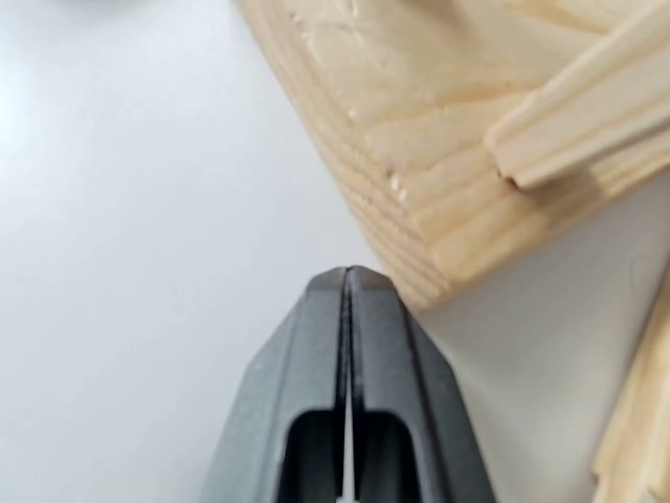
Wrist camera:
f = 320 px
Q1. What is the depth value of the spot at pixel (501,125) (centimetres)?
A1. About 9.1 cm.

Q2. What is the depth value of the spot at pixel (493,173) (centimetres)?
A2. About 9.3 cm.

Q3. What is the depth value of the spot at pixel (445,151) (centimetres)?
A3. About 9.1 cm.

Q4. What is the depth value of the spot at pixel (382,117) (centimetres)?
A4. About 9.0 cm.

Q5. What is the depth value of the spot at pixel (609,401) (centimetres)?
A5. About 11.3 cm.

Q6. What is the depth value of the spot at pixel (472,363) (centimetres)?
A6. About 10.2 cm.

